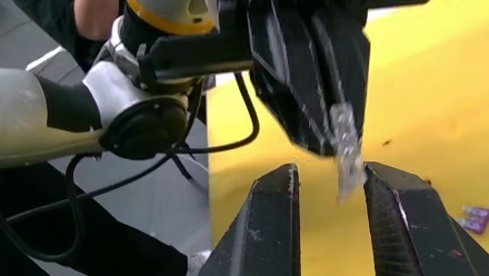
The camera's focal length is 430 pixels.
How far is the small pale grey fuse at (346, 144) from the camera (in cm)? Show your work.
True span ≈ 2.2 cm
Edge pixels: (342, 102), (352, 191)
Span in pixels = √((352 - 342)² + (191 - 102)²) = 90 px
Distance = focal length × true span / span in pixels = 430 × 2.2 / 90 = 10.5 cm
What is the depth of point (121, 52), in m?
0.290
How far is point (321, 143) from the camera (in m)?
0.101
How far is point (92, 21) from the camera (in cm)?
93.3
